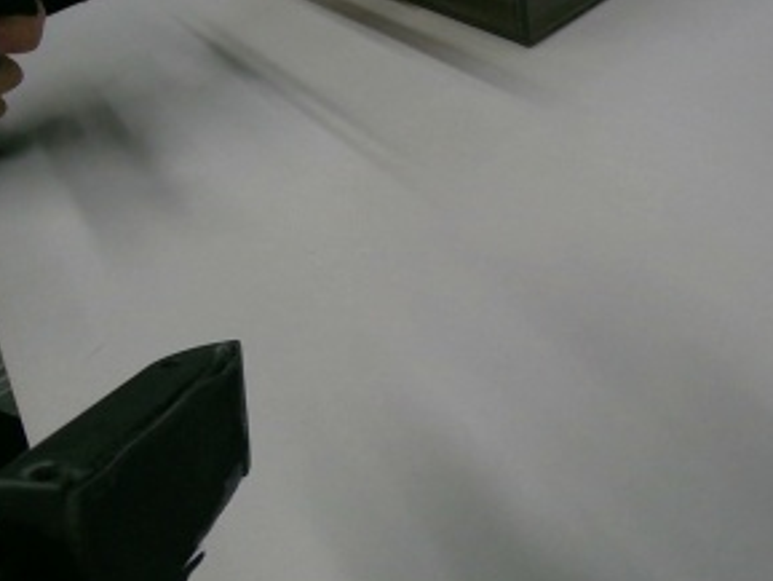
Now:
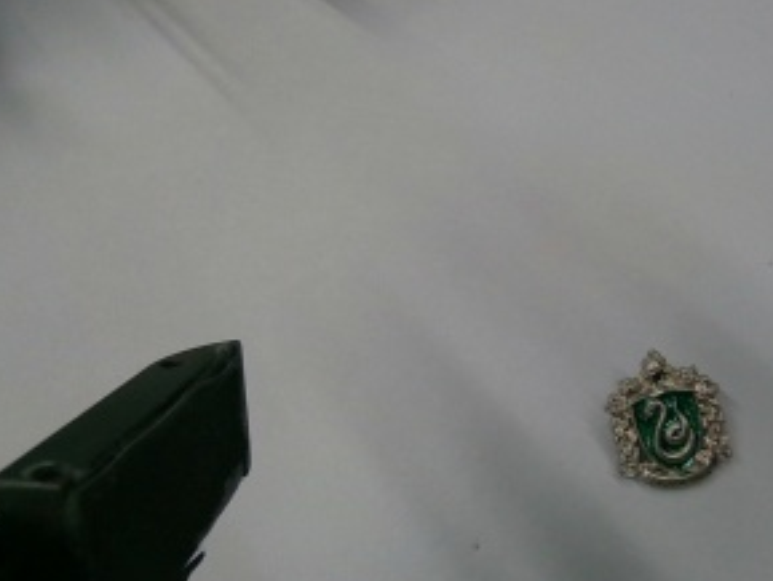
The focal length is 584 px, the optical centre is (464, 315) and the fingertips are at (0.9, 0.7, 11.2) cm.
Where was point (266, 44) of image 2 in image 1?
[424, 122]
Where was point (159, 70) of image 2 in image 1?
[312, 152]
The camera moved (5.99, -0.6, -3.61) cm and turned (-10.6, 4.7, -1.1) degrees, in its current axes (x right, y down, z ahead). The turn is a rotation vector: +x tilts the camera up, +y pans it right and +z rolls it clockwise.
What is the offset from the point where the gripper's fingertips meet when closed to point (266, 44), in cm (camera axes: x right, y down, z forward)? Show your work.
Match in image 1: (424, 122)
Lens distortion: small
Corrected for the turn = (424, 122) rotated by (10.6, -4.7, 1.1) degrees = (375, -11)
Shift in x = 375 - 266 = 109 px
Pixels from centre = 375 - 464 = -89 px
Depth = (focal length * move right - pixels from centre * move ahead) / shift = (584 * 5.99 - (-89) * (-3.61)) / 109 = (3498.16 - 321.29) / 109 = 3176.87 / 109 = 29.1 cm
Right of the camera ~ -10.0 cm
Down from the camera ~ -13.7 cm
Offset = (right, down, depth) - fingertips = (-10.0, -13.7, 29.1) - (0.9, 0.7, 11.2) = (-10.9, -14.4, 17.9) cm
Between the fingers? no
